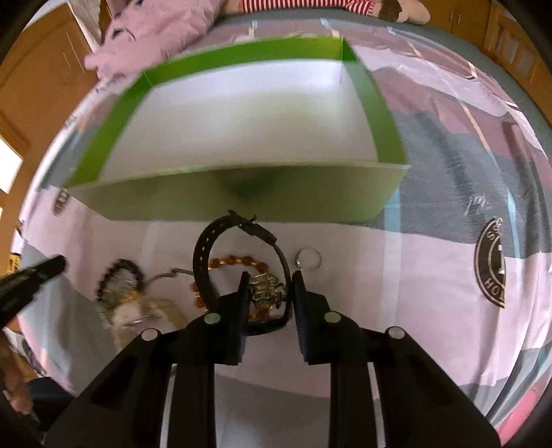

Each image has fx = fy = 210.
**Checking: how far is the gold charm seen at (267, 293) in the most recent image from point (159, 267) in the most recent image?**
Straight line: 108 mm.

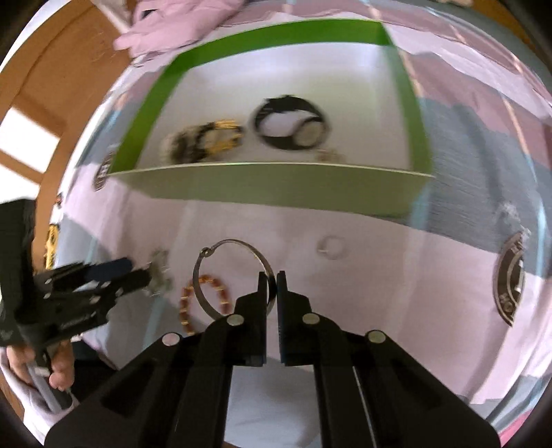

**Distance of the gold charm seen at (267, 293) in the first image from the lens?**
Roughly 114 mm from the viewpoint.

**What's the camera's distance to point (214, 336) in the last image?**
Estimated at 70 mm.

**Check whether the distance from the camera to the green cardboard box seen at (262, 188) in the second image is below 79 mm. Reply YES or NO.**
NO

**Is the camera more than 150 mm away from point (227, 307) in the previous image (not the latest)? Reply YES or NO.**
NO

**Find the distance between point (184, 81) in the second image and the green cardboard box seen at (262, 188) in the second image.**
Just about 241 mm.

